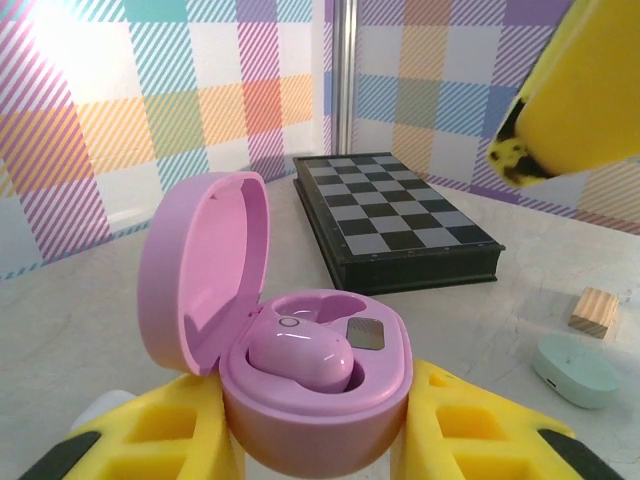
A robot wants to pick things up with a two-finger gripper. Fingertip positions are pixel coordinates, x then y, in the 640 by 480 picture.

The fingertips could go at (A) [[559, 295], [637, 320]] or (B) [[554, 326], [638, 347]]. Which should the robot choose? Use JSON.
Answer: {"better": "A", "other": "slips"}

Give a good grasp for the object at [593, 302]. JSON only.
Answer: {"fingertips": [[564, 304], [625, 326]]}

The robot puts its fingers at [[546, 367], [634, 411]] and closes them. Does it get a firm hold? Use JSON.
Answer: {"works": false, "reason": "finger_hits_object"}

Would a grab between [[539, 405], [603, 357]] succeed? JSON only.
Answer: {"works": true}

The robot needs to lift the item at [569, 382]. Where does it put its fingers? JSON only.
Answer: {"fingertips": [[522, 362], [621, 395]]}

